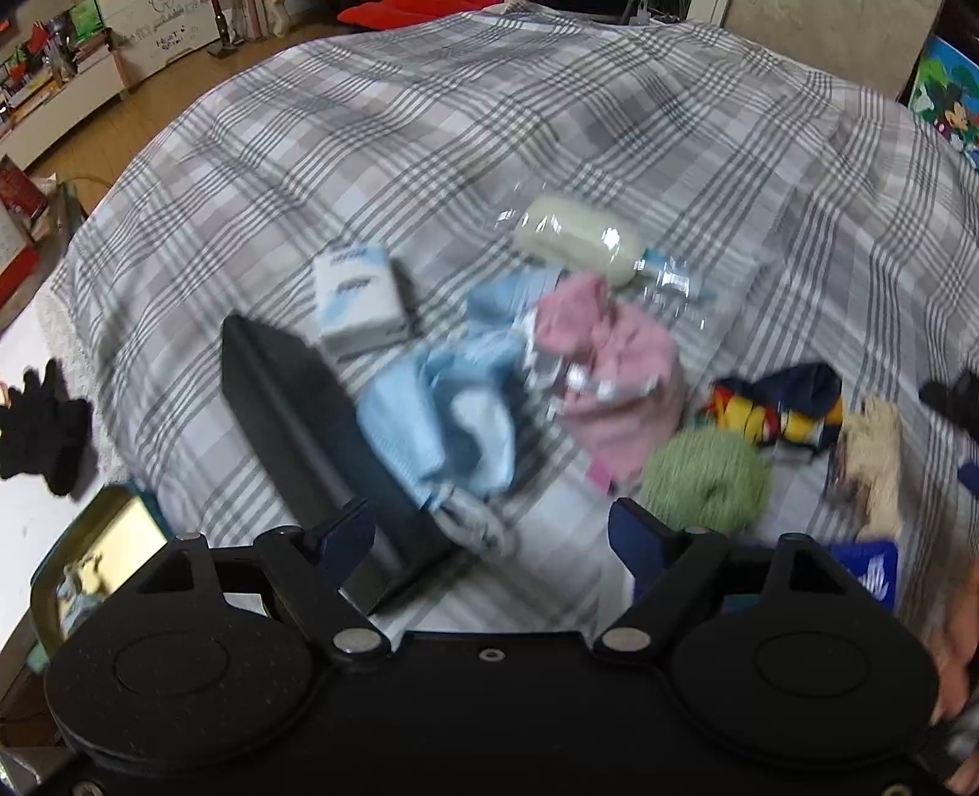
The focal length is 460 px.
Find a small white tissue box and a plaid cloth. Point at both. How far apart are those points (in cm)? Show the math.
Small white tissue box: pixel (357, 300), depth ≈ 25.2 cm
Plaid cloth: pixel (428, 153), depth ≈ 32.0 cm
Difference across the image ≈ 13.9 cm
Depth difference = 32.0 - 25.2 = 6.8 cm
Distance = √(difference across the image² + depth difference²) = √(13.9² + 6.8²) = 15.5 cm
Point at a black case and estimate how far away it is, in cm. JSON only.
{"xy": [305, 440], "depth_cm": 18.1}
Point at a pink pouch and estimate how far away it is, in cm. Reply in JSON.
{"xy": [612, 379], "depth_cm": 19.0}
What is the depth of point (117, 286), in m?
0.279
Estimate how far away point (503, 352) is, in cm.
19.8
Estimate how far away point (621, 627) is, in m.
0.063
